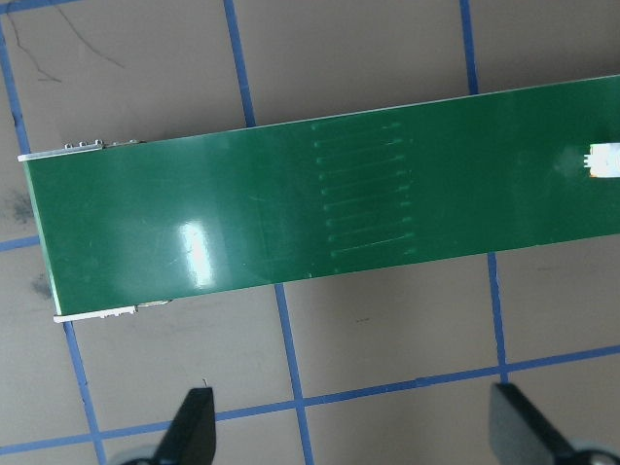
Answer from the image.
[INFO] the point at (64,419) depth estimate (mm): 524
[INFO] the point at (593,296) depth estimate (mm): 511
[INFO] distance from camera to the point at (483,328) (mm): 514
